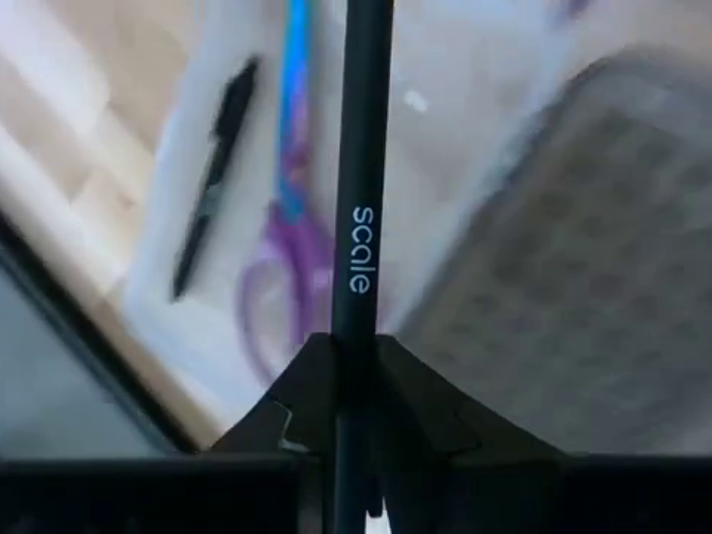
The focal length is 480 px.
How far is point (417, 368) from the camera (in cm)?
8.5
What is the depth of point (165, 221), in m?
0.277
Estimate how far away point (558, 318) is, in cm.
20.5
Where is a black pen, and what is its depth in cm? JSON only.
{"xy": [239, 89], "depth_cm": 23.3}
